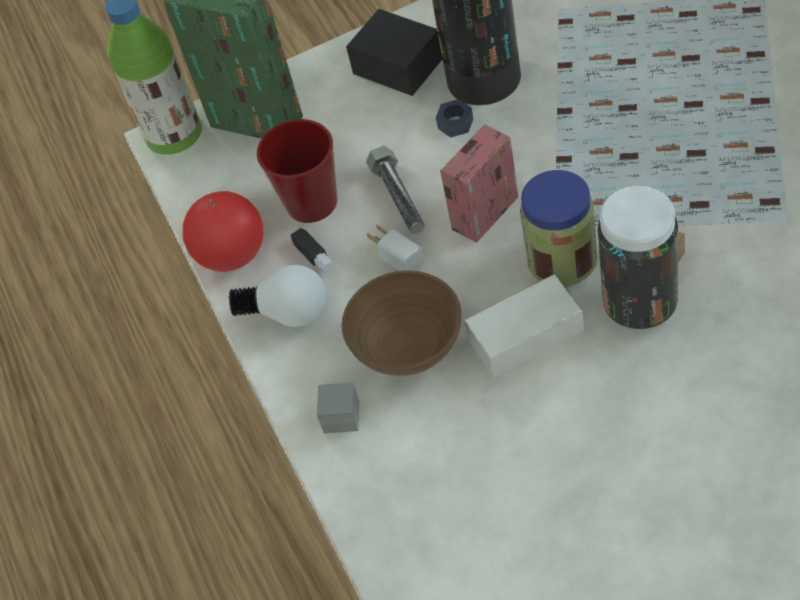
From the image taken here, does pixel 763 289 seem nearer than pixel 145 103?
Yes

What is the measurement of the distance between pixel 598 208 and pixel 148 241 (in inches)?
48.20

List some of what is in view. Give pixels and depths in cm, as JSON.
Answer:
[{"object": "plug", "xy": [311, 249], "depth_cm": 136.1}, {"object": "block", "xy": [524, 325], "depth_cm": 125.0}]

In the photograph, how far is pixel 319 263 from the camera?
1.35 meters

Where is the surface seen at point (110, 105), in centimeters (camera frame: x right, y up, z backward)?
(-52.5, 35.2, -262.5)

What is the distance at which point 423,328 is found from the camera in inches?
51.15

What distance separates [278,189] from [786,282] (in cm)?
47.0

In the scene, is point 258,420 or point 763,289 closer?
point 763,289

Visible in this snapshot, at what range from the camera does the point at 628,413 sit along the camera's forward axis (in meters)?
1.22

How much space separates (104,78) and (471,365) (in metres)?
1.59

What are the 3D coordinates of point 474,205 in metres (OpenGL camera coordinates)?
(0.068, 0.086, -1.314)

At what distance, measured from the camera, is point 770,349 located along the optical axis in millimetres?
1235

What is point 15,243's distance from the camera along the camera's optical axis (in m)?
2.46

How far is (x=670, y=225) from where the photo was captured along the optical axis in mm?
1173

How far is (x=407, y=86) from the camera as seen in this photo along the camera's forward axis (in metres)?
1.47

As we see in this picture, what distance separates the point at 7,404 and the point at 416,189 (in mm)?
1100

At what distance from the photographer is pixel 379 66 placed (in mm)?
1469

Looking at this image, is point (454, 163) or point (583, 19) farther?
point (583, 19)
